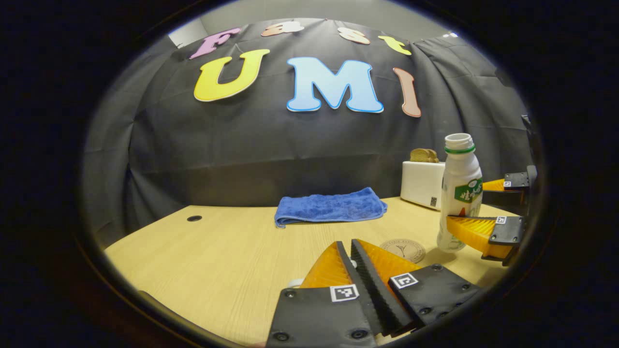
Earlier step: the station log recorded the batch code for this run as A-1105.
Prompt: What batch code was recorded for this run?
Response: A-1105

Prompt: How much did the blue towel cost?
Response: I can't tell the towel's price from the photo.

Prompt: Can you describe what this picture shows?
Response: A fisheye view shows gripper fingers over a light wooden table with a blue towel, a bottle and a white toaster, in front of a dark cloth with colourful letters.

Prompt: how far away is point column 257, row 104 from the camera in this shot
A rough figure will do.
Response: 20 in

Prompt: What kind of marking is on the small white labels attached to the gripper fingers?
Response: They have black-and-white square patterns that look like fiducial markers.

